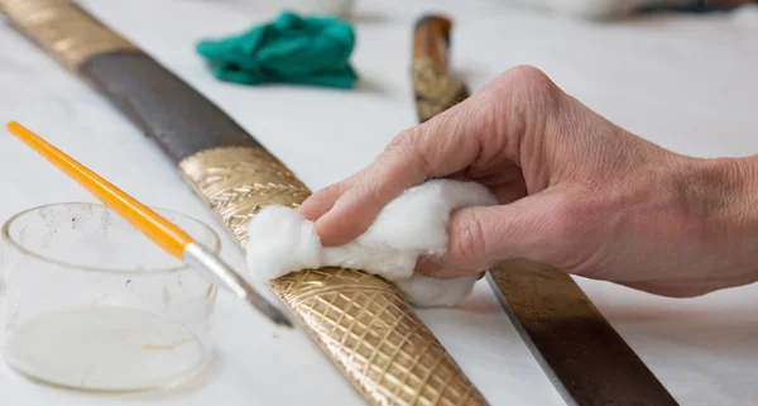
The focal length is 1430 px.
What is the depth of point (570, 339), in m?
0.542
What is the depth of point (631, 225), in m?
0.536
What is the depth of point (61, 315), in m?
0.492
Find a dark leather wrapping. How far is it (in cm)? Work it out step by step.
Position in the image: (163, 104)
Opposite edges: (89, 60), (259, 146)
Size in the image = √((259 − 89)² + (146 − 60)²) = 191 px
Real size ≈ 9.5 cm
Distance = focal length × real size ÷ size in the image = 1430 × 9.5 ÷ 191 = 71.1 cm
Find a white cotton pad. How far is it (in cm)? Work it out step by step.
Position in the image: (377, 243)
Opposite edges: (248, 251), (495, 200)
Size in the image = √((495 − 248)² + (251 − 200)²) = 252 px
Real size ≈ 9.4 cm
Distance = focal length × real size ÷ size in the image = 1430 × 9.4 ÷ 252 = 53.3 cm
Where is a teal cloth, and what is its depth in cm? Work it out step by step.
Position in the image: (286, 53)
Opposite edges: (197, 52), (353, 48)
Size in the image = √((353 − 197)² + (52 − 48)²) = 156 px
Real size ≈ 9.4 cm
Distance = focal length × real size ÷ size in the image = 1430 × 9.4 ÷ 156 = 86.2 cm
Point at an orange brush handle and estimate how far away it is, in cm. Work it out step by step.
Position in the image: (109, 195)
Opposite edges: (8, 123), (183, 247)
Size in the image = √((183 − 8)² + (247 − 123)²) = 214 px
Real size ≈ 7.4 cm
Distance = focal length × real size ÷ size in the image = 1430 × 7.4 ÷ 214 = 49.4 cm
